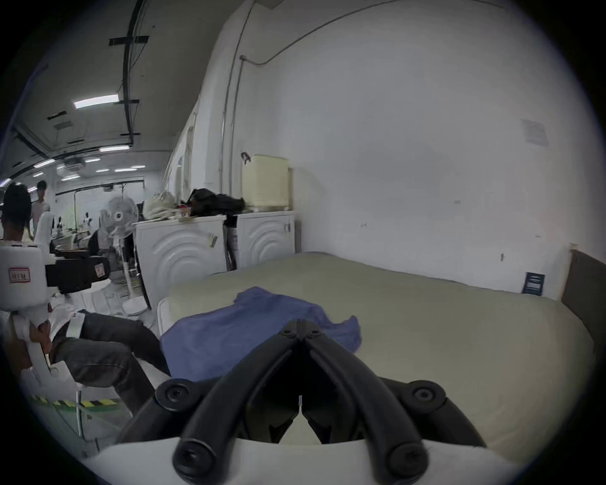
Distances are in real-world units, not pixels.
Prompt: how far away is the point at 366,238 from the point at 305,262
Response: 47.8 cm

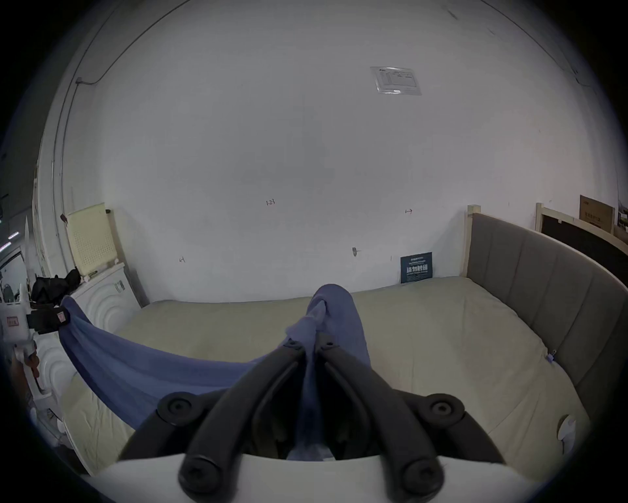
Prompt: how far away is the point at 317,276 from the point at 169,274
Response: 97.6 cm

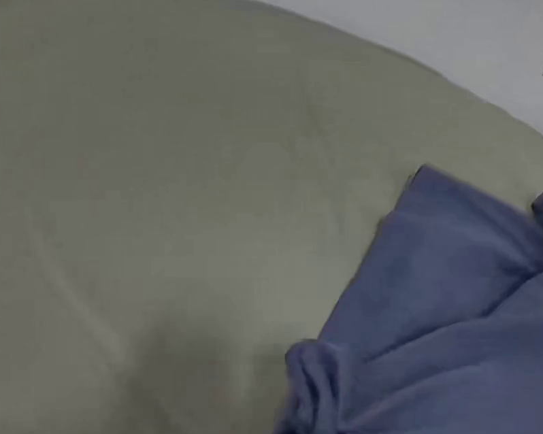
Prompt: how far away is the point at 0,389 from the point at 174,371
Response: 7.7 cm

